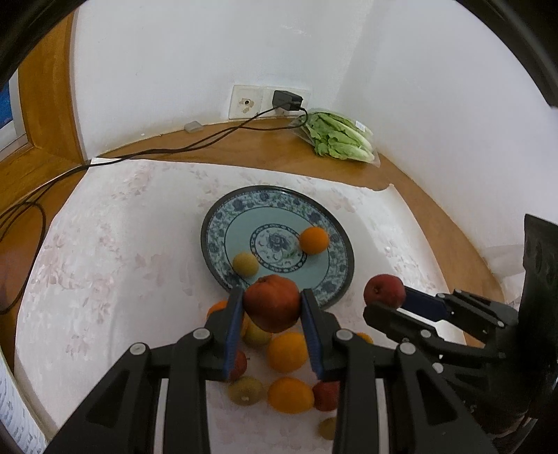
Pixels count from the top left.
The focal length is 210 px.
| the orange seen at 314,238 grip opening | 3.4 centimeters |
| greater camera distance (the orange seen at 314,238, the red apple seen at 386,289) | The orange |
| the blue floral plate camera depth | 25.9 centimeters |
